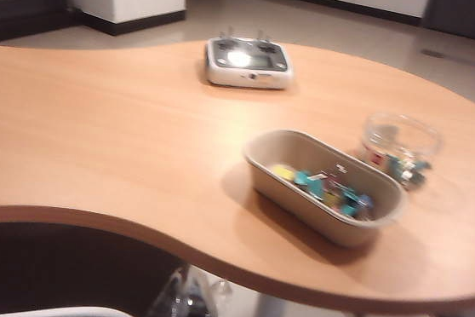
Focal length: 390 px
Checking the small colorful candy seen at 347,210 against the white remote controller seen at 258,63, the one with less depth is the small colorful candy.
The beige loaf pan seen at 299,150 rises 0.05 metres from the table.
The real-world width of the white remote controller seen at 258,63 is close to 0.17 metres.
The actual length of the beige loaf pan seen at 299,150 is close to 0.18 metres.
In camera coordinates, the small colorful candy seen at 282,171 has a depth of 0.50 metres.
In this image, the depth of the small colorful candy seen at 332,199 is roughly 0.44 metres.
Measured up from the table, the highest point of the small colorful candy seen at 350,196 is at 0.02 metres.
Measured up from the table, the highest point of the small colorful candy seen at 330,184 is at 0.02 metres.
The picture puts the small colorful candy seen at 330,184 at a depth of 0.47 metres.
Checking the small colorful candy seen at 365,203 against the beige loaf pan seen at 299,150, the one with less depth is the small colorful candy.
